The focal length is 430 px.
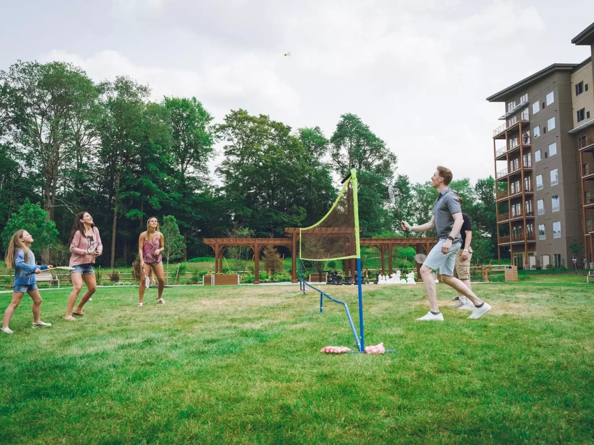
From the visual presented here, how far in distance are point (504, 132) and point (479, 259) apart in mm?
18680

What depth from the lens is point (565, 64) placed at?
4065cm

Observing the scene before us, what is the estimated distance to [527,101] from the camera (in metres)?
45.7

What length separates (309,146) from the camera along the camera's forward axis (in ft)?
190

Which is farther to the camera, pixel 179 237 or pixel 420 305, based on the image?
pixel 179 237

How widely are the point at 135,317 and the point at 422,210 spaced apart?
67.1 metres

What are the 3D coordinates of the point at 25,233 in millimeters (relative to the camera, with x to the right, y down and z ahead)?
(-4416, 185, 7021)

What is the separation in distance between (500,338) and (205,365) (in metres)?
3.49

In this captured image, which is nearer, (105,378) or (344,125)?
(105,378)

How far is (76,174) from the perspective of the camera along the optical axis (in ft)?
144

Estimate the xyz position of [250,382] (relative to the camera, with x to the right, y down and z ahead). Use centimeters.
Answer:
(-38, 133, 357)

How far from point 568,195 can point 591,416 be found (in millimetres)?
45155

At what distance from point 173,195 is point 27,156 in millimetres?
14213

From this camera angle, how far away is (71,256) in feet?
27.7

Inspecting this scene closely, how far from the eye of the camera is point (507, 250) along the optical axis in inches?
2337

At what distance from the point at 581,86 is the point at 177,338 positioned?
46.6m

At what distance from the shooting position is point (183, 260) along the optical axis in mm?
46938

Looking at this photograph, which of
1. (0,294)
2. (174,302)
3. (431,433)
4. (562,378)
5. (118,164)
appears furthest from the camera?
(118,164)

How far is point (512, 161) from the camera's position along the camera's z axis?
1937 inches

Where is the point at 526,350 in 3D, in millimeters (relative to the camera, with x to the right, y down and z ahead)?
(2432, 1356, 4515)

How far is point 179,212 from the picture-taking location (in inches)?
1992

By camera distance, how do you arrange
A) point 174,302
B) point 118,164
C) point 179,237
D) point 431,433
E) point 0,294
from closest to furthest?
1. point 431,433
2. point 174,302
3. point 0,294
4. point 179,237
5. point 118,164

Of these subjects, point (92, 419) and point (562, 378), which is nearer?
point (92, 419)
